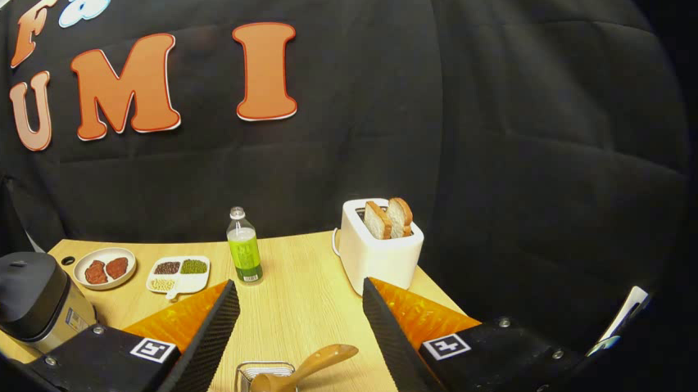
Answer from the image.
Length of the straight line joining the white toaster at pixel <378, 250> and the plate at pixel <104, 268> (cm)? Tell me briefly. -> That's roughly 70.7 cm.
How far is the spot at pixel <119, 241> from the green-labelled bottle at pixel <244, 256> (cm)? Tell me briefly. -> Best guess: 55.2 cm.
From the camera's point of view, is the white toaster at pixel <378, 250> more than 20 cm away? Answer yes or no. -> Yes
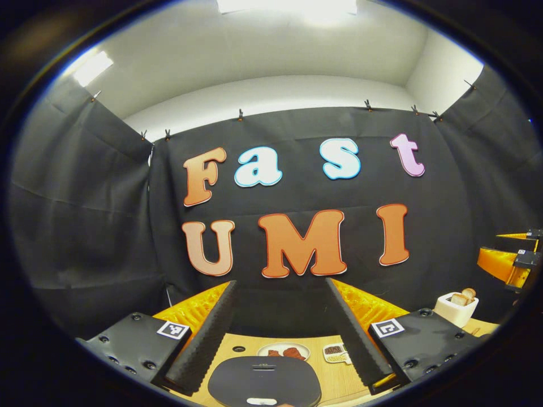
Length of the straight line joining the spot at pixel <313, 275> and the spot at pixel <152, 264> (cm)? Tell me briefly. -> That's roughly 87.1 cm.
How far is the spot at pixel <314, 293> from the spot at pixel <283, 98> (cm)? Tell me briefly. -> Best guess: 166.1 cm.
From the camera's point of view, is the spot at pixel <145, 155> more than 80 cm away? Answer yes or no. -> Yes
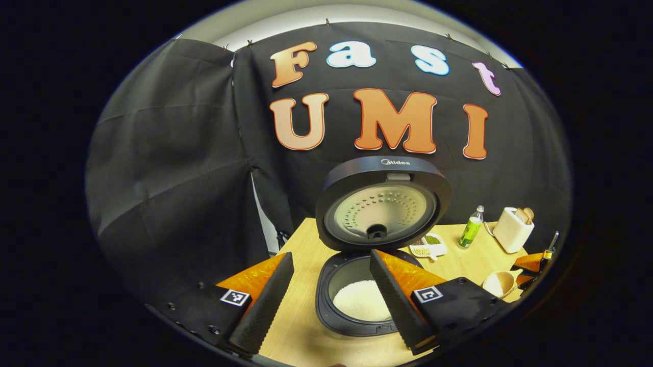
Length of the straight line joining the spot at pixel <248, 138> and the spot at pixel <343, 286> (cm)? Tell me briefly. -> That's roughly 94.7 cm.
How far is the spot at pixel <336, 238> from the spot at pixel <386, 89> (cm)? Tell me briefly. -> Best guess: 68.1 cm.
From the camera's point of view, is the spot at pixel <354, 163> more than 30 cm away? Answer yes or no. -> No
